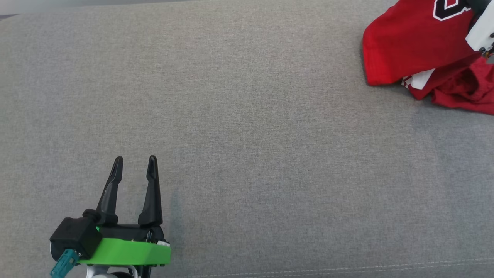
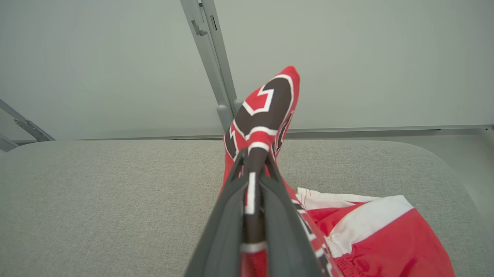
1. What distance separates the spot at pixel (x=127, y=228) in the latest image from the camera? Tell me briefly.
It's 27.2 cm away.
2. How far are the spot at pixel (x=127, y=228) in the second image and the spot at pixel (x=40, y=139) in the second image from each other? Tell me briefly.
They're about 103.3 cm apart.
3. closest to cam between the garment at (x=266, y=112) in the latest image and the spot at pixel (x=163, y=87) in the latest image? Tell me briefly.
Going with the garment at (x=266, y=112) in the latest image.
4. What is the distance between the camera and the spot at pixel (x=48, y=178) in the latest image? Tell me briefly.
Close to 36.6 cm.
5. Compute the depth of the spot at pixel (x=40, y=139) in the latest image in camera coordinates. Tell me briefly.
Estimated at 87.6 cm.
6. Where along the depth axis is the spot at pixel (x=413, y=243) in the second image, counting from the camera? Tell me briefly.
Estimated at 19.1 cm.
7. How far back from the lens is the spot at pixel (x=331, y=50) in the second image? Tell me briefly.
It's roughly 47.6 cm from the lens.
